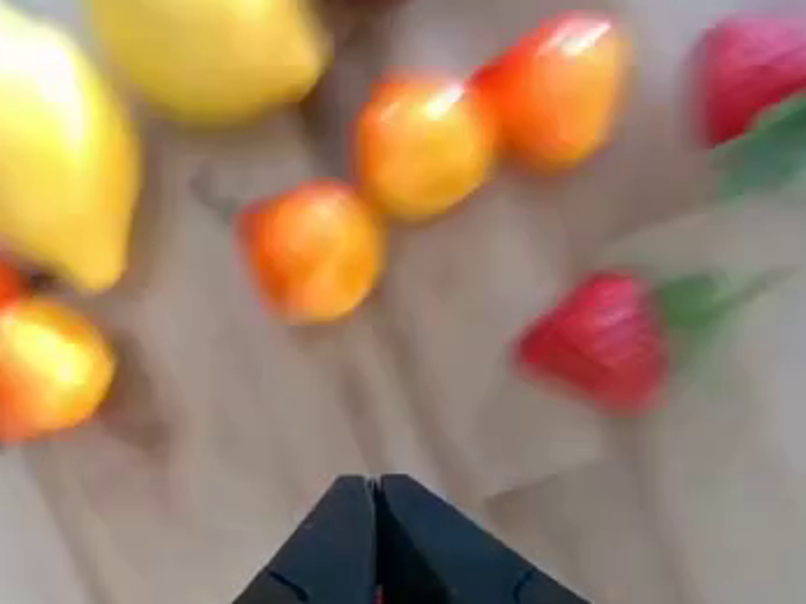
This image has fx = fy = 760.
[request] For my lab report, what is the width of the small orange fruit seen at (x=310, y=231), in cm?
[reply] 3.0 centimeters
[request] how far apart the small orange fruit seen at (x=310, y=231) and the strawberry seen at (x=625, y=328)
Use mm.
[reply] 72 millimeters
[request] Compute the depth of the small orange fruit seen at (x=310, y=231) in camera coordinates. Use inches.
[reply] 6.4 inches
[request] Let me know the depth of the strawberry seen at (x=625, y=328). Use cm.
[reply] 16.4 centimeters
